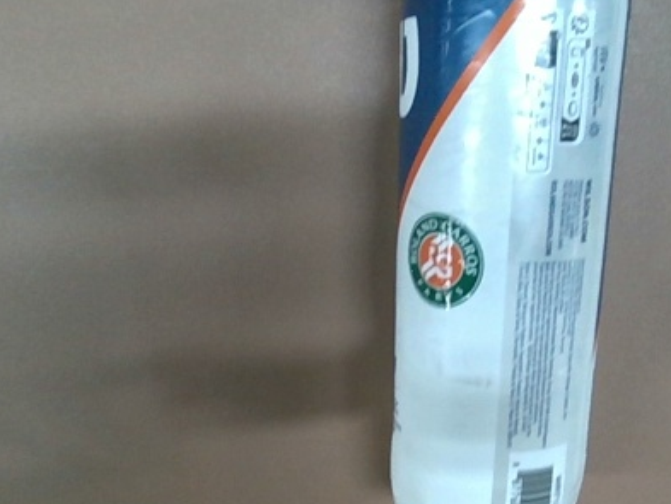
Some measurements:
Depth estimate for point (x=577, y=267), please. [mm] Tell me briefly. Seen from the camera, point (x=577, y=267) lies at a depth of 203 mm.
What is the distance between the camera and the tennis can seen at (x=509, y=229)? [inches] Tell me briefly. The camera is separated from the tennis can seen at (x=509, y=229) by 8 in.
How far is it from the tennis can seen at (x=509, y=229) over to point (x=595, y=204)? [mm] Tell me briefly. The tennis can seen at (x=509, y=229) and point (x=595, y=204) are 30 mm apart.
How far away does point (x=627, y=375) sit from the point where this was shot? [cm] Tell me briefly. Point (x=627, y=375) has a depth from the camera of 28 cm.
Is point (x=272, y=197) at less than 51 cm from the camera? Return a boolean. true
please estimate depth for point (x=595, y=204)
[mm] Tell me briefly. Point (x=595, y=204) has a depth from the camera of 203 mm.
